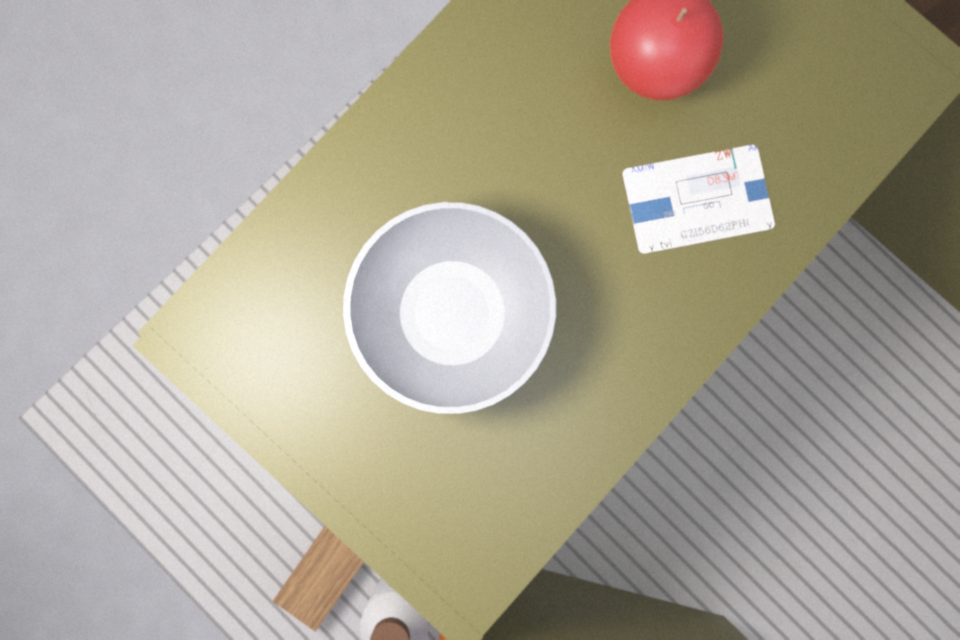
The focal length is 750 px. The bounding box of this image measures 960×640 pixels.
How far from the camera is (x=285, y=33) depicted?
1571 mm

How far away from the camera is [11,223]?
153.8cm

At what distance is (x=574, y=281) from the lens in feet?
1.522

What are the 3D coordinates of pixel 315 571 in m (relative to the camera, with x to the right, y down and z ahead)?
(-0.144, 0.221, 0.659)

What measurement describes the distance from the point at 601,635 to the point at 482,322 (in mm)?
250

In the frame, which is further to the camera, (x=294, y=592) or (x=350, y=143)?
(x=294, y=592)

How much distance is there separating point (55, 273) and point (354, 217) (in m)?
1.325

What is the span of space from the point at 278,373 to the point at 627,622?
1.104ft

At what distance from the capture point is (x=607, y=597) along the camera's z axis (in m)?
0.645

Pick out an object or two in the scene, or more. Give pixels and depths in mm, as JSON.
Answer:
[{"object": "card", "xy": [698, 199], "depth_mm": 467}]

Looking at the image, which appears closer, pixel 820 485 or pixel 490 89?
pixel 490 89

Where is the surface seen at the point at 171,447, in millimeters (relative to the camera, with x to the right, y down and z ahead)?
(-287, 119, 698)

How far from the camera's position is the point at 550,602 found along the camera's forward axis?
0.584 meters

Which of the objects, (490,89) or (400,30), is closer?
(490,89)

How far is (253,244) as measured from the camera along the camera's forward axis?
46.4cm

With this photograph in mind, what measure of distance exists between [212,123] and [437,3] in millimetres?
533

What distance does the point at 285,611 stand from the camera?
27.08 inches

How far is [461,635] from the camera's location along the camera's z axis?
17.60 inches
